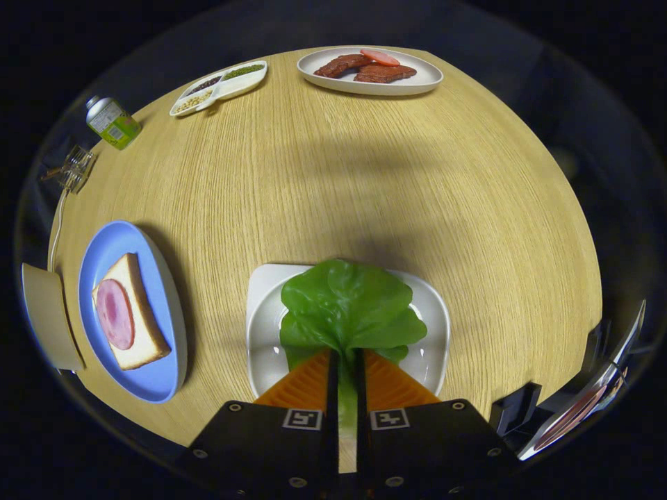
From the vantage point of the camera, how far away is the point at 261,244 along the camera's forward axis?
0.572ft

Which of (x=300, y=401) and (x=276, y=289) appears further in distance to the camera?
(x=276, y=289)

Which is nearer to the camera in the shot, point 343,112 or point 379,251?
point 379,251

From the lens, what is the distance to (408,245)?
166 mm

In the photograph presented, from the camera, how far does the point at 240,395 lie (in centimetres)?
14.7

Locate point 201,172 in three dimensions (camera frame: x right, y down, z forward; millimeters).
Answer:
(-139, -93, 196)

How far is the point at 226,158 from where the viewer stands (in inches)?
7.74

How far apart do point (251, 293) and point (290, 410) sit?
0.352 feet

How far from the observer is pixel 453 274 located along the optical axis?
0.520 ft

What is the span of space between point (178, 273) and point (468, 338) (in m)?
0.258

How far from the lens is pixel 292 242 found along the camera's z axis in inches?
6.81

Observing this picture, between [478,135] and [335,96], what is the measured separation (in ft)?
0.548

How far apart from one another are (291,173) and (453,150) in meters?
0.154

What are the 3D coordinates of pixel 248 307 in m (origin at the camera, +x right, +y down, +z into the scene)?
(-0.063, 0.047, 0.154)

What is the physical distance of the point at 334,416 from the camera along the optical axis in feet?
0.220

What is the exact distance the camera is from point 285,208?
0.179 metres

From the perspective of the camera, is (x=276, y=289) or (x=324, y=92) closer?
(x=276, y=289)
